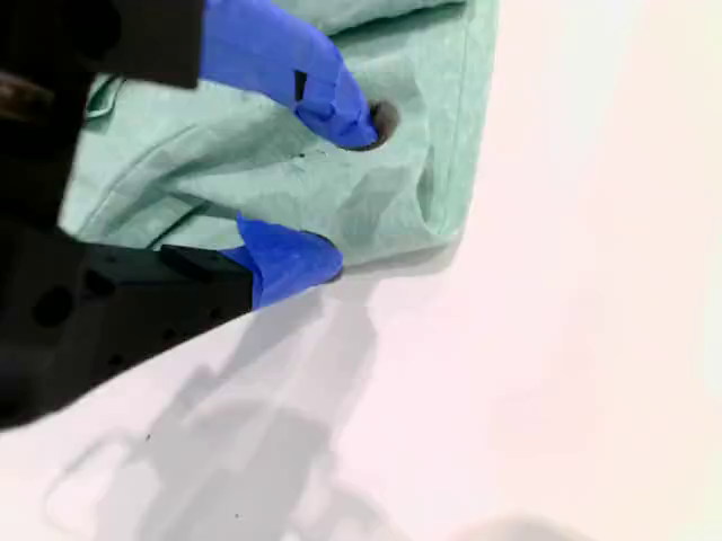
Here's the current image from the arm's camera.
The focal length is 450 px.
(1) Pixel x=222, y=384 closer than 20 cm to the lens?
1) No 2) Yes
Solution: 2) Yes
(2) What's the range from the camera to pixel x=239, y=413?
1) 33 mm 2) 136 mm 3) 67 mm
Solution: 2) 136 mm
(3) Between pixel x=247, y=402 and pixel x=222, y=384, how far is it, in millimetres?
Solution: 10 mm.
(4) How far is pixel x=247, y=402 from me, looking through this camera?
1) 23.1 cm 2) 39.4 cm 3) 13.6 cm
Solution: 3) 13.6 cm
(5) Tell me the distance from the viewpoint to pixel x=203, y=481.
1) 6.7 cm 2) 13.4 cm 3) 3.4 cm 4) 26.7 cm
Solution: 2) 13.4 cm
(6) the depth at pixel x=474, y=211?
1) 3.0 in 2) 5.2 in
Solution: 2) 5.2 in
